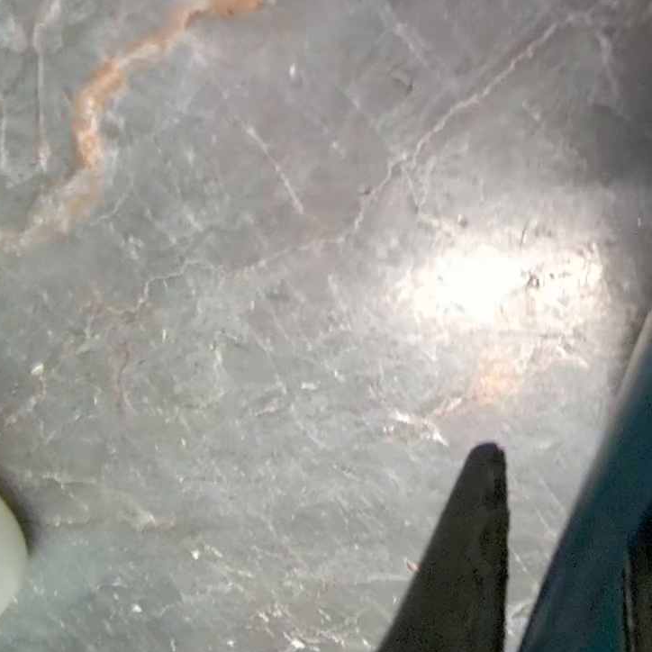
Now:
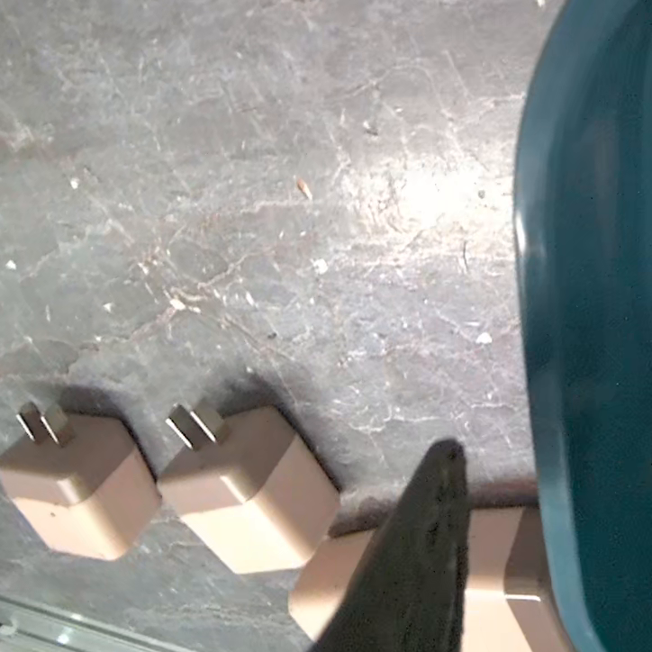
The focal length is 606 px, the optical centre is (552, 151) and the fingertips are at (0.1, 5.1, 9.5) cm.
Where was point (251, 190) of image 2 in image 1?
[364, 567]
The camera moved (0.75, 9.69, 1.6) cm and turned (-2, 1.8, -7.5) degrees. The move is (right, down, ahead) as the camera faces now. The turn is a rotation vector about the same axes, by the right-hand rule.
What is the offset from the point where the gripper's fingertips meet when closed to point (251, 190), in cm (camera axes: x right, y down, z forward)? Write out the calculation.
Match in image 1: (364, 567)
Lens distortion: small, but non-square pixels can throw off triangulation
Depth ~ 17.9 cm
Right of the camera = (x - centre x) * depth / focal length = (251 - 552) * 17.9 / 606 = -8.9 cm
Down from the camera = (y - centre y) * depth / focal length = (190 - 151) * 17.9 / 606 = 1.2 cm
From the fingertips = (right, down, depth) - fingertips = (-8.9, 1.2, 17.9) - (0.1, 5.1, 9.5) = (-9.0, -3.9, 8.4) cm
Between the fingers? no
